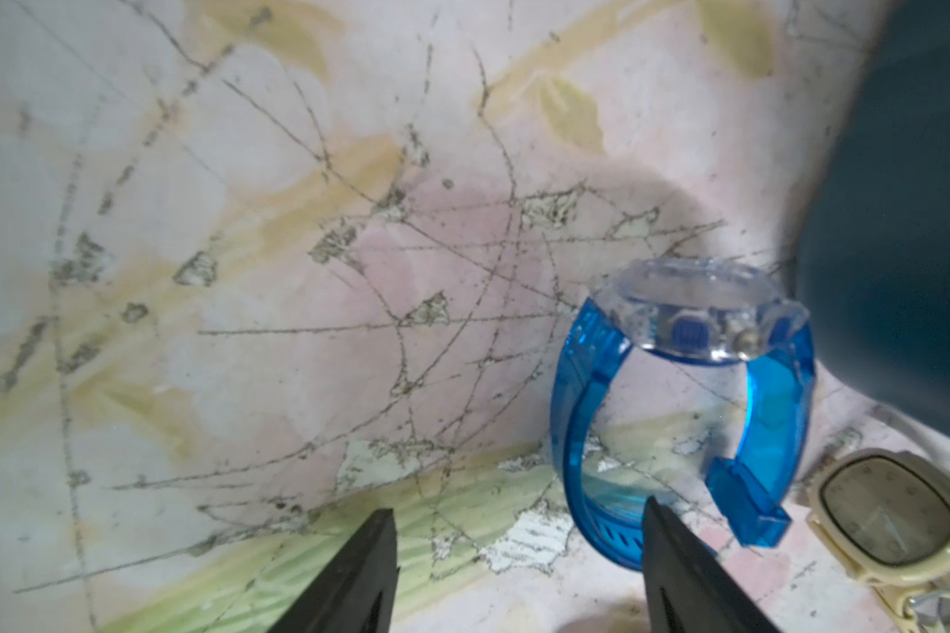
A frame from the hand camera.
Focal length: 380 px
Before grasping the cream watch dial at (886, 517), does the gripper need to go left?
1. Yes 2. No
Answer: 2
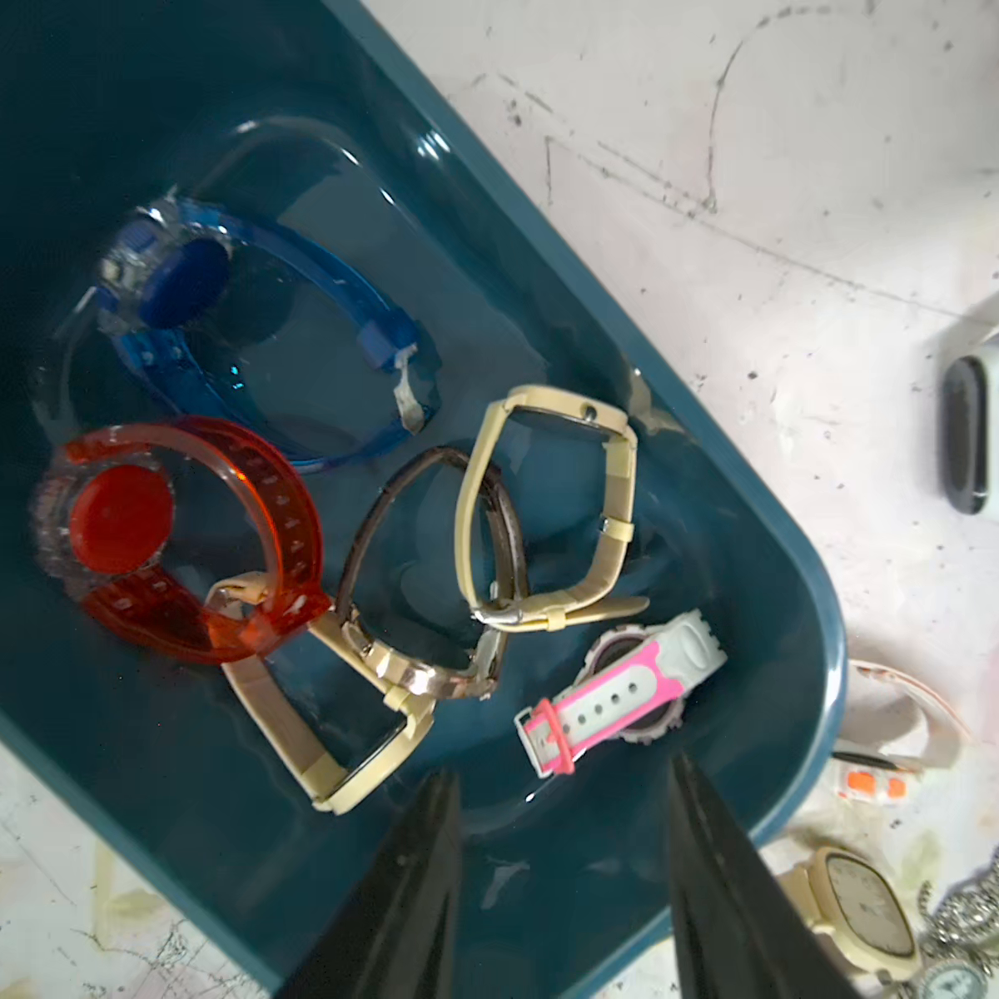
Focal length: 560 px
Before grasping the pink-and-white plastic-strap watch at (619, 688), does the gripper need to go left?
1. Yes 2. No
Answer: 2
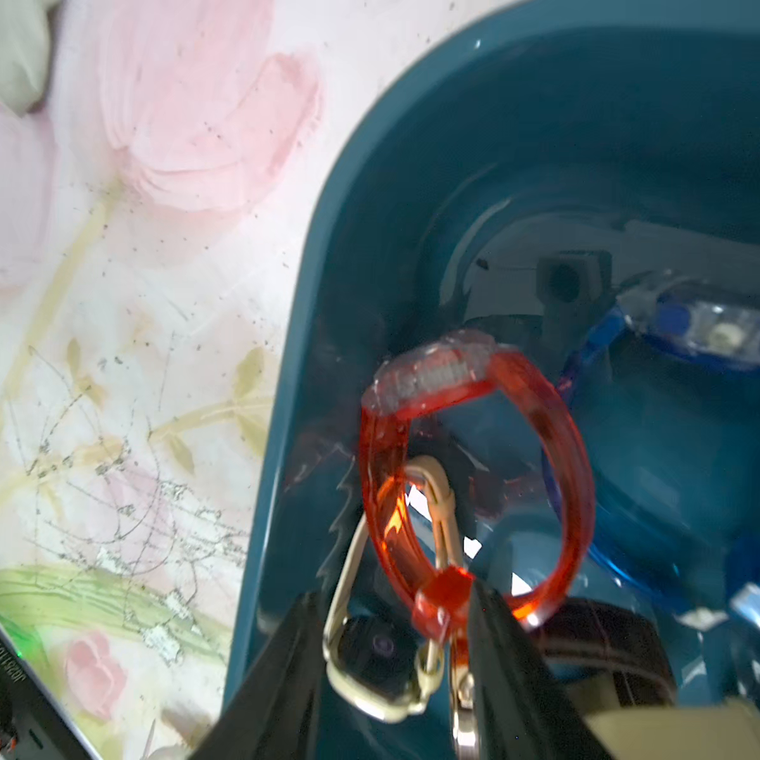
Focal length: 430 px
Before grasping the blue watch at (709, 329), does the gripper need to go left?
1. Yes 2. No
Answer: 2
